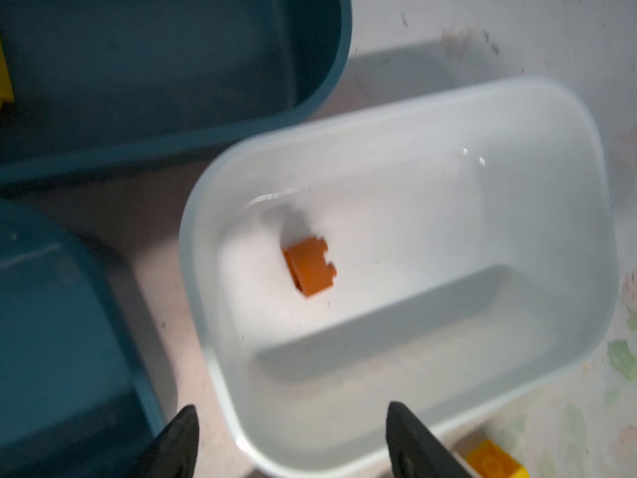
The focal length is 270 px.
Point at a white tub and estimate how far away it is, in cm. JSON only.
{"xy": [601, 173], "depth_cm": 15.8}
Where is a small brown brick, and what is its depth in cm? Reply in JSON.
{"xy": [310, 267], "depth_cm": 16.0}
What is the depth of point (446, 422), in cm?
15.3
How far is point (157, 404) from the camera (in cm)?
12.6
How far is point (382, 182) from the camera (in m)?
0.199
